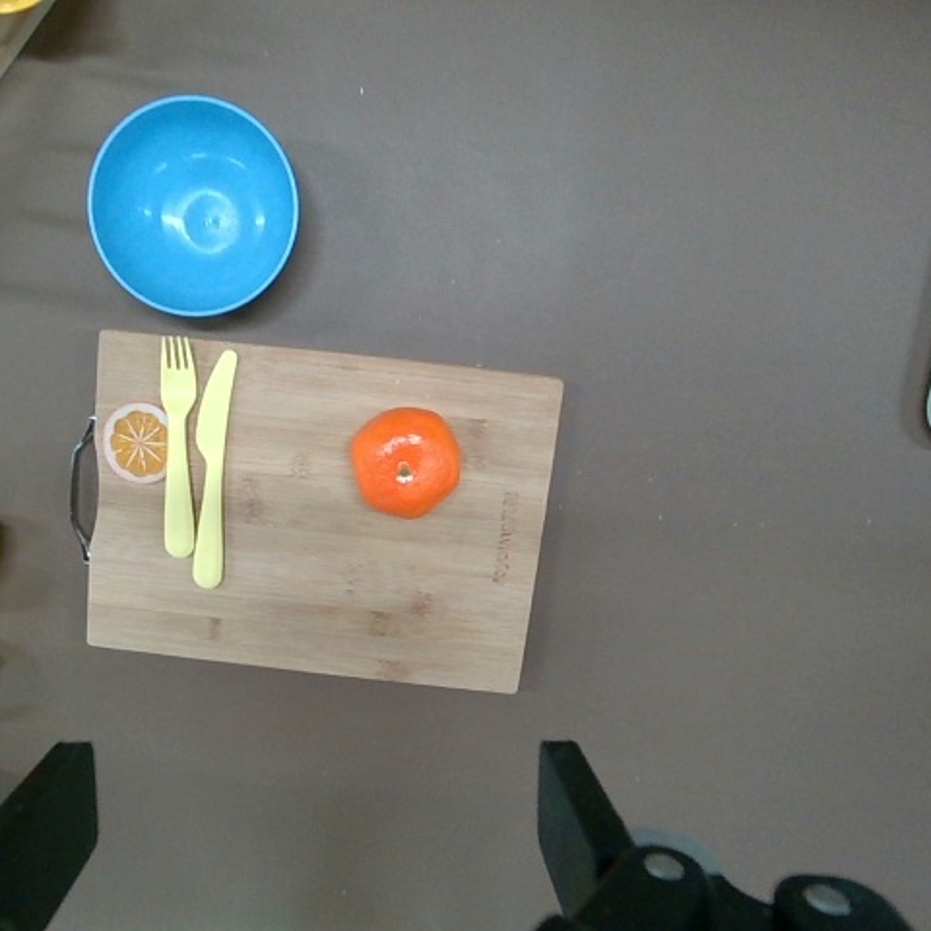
How far does the hand have to reach forward to get level with the orange at (406, 454)? Answer in a sentence.
That'd be 31.9 cm.
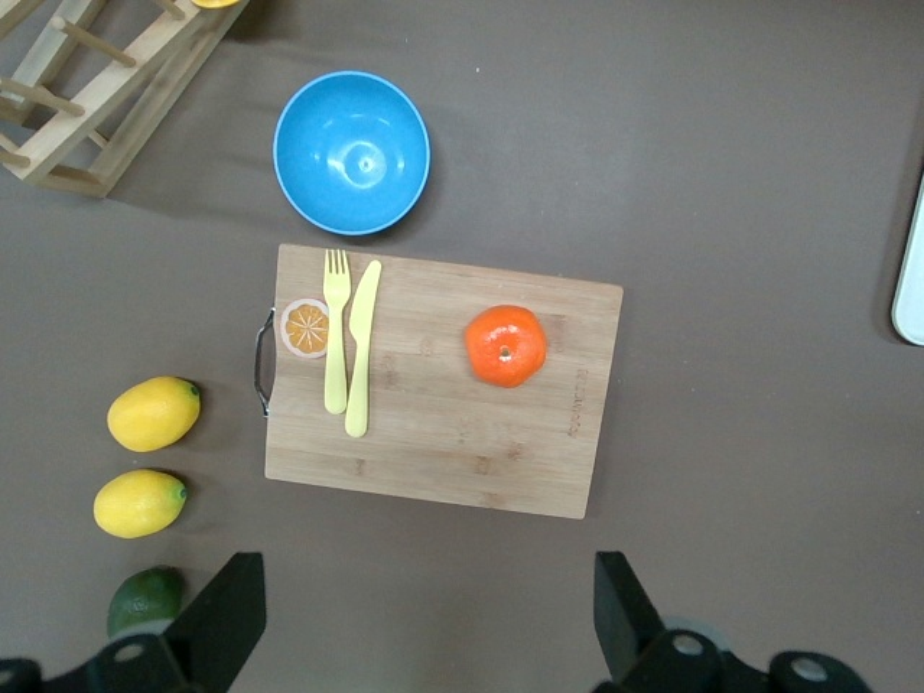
How far does the hand have to reach forward to get level with the orange at (506, 338)? Answer in a sentence.
That'd be 32.1 cm.
